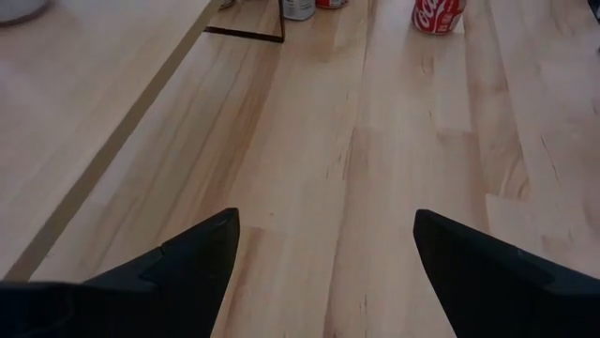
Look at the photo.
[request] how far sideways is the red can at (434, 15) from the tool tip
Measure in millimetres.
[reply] Right by 169 mm.
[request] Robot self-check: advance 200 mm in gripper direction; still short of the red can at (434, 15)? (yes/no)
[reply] Yes.
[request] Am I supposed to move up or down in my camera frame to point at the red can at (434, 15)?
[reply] Up.
